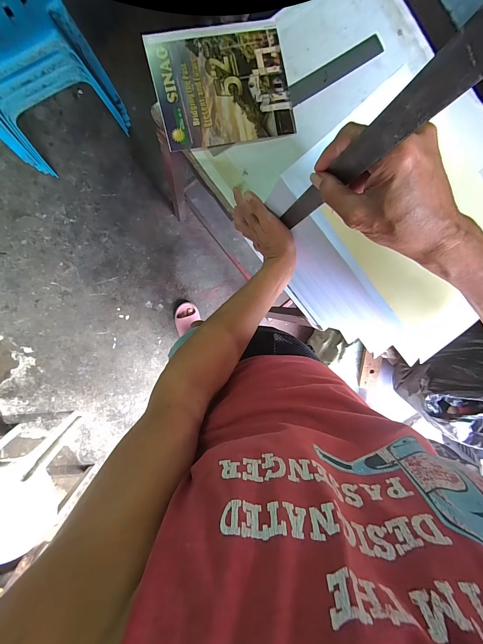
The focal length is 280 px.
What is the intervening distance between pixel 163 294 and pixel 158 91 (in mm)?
893

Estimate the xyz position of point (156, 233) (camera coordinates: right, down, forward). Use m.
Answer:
(-0.409, -0.426, 1.323)

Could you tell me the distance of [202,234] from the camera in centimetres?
135.6

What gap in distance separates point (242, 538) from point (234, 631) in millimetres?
35

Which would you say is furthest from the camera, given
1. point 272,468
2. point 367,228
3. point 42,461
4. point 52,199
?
point 52,199

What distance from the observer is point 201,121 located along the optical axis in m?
0.578

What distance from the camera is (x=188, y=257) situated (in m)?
1.360

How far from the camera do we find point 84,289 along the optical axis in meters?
1.320

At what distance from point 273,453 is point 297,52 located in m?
0.797

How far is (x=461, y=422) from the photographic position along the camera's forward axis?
842 millimetres

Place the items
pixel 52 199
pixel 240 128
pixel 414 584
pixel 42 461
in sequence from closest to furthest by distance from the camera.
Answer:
1. pixel 414 584
2. pixel 240 128
3. pixel 42 461
4. pixel 52 199

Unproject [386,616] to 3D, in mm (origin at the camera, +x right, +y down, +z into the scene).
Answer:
(64, 129, 120)

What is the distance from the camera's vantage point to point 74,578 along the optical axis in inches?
5.57

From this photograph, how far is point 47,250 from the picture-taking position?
1.283m

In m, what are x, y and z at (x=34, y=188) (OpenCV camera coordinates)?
(-0.932, -0.603, 1.241)

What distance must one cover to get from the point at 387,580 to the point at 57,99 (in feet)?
5.824

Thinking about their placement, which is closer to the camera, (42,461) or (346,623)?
(346,623)

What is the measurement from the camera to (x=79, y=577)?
5.59 inches

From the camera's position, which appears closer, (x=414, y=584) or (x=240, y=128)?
(x=414, y=584)

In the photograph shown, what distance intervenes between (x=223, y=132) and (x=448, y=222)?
53.4 centimetres

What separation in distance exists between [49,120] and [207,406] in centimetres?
159.1

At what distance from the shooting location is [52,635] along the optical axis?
0.118m

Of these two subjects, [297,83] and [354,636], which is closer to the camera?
[354,636]
